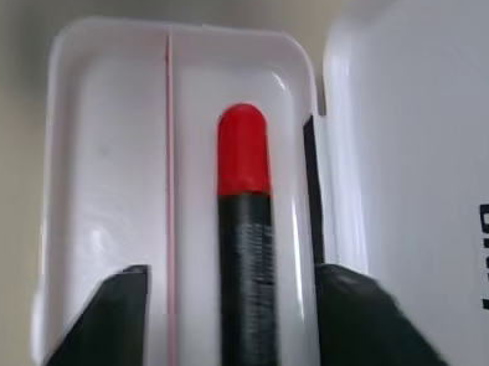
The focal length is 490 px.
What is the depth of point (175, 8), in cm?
17.7
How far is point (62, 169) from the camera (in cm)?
16.0
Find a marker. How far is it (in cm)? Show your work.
Pixel: (250, 365)
Endpoints: (222, 292), (275, 291)
Apparent size = √((275 − 222)² + (292 − 291)²) = 53 px
Actual size ≈ 1.6 cm
Depth = focal length × actual size / apparent size = 490 × 1.6 / 53 = 14.8 cm
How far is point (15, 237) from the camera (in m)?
0.154
